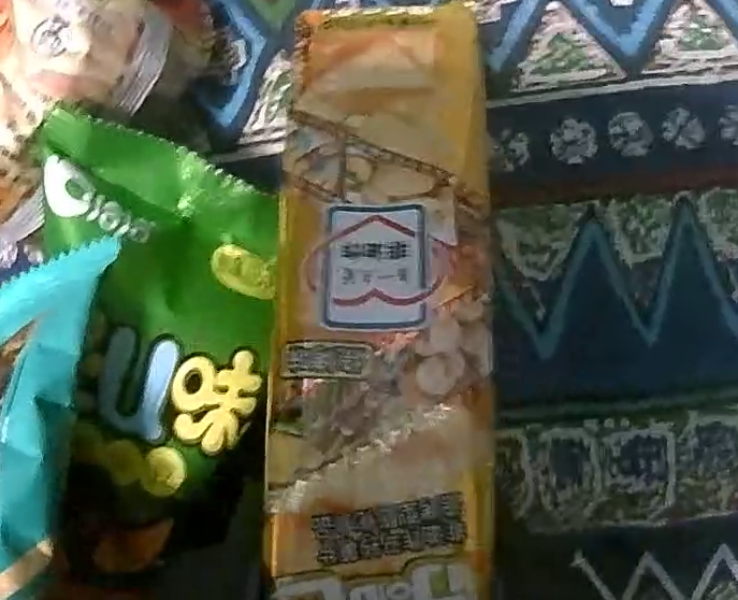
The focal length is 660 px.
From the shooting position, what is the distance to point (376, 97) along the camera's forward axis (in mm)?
124

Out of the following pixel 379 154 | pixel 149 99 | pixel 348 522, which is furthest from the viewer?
pixel 149 99

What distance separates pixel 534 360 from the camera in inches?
5.96

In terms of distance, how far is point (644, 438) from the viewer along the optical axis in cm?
14.3

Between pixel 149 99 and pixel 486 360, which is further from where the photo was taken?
pixel 149 99

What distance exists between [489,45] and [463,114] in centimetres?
4.4

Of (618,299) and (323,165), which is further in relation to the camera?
(618,299)

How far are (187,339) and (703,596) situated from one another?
0.432ft

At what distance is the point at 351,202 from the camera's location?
115 millimetres

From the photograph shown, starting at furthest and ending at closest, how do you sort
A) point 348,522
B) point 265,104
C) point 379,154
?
point 265,104
point 379,154
point 348,522

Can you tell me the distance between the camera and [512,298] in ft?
0.50

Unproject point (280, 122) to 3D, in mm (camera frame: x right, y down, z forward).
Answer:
(-23, -46, 167)

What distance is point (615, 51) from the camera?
145 millimetres

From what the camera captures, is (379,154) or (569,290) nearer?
(379,154)

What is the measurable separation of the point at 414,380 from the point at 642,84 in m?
0.10

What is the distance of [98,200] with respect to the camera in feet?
0.40

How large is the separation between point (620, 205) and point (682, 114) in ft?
0.09

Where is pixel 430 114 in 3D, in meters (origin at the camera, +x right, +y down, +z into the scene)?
(0.011, -0.035, 0.121)

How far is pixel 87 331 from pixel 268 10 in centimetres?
9.9

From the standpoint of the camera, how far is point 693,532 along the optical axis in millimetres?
136

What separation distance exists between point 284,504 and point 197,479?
1.33 inches

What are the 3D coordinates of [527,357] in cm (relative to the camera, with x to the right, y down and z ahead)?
(3.7, 1.3, 15.2)

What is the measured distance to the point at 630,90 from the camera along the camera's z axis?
0.477 ft
